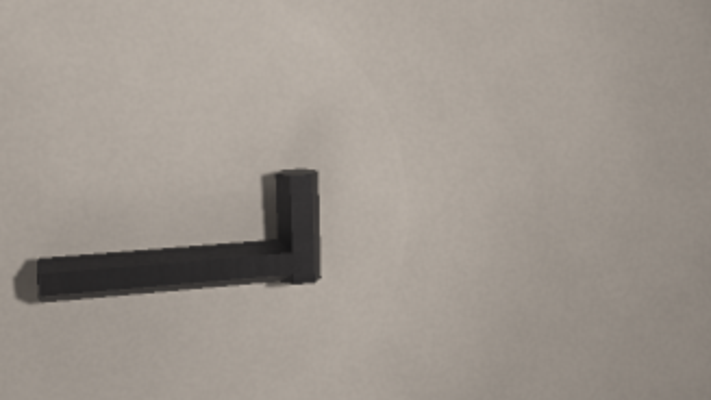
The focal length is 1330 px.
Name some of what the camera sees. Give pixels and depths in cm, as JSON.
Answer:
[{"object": "bowl", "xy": [225, 31], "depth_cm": 19.6}, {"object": "hex key", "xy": [201, 261], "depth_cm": 19.5}]

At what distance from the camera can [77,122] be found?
0.193m

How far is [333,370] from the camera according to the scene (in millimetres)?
209

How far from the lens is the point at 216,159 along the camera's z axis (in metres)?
0.199

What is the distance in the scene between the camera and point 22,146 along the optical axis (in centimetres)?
19.1

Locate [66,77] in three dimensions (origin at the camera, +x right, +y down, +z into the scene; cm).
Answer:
(-4.1, -1.7, 19.1)

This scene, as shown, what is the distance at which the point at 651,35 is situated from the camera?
190mm

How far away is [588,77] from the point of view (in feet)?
0.647

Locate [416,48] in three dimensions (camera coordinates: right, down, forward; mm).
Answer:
(9, -23, 203)

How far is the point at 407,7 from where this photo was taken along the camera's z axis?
0.200 metres

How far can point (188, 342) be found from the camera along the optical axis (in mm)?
202
